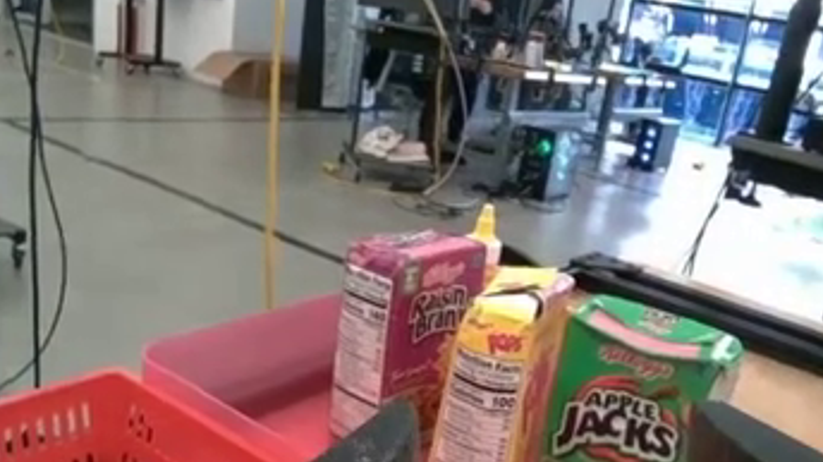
which way from the gripper is the purple carton seen at [415, 281] in the image, left or right?
=> Left.
Hey, how would you shift the purple carton seen at [415, 281] so it ends up where the yellow carton seen at [515, 317] is? Use the camera's left/right, up/down and forward/back. Answer in metres.
=> 0.048 m to the right, 0.016 m down, 0.060 m back.
